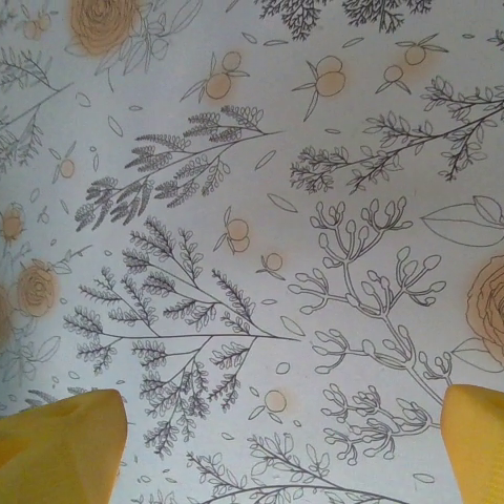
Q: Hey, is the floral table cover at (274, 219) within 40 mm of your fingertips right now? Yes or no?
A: no
